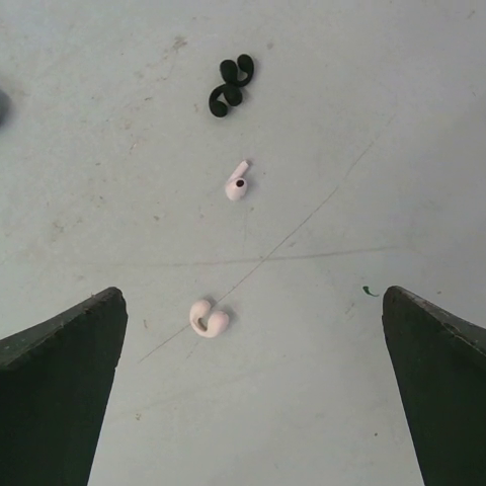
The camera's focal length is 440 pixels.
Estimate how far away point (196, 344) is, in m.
0.305
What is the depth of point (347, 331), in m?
0.308
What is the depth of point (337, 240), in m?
0.318
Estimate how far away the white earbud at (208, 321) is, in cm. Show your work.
True size ≈ 2.7 cm
Edges: (190, 309), (222, 331)
Size in the image = sqrt((222 - 190)^2 + (331 - 309)^2) = 39 px
Depth = focal length * true size / size in the image = 440 * 2.7 / 39 = 30.5 cm
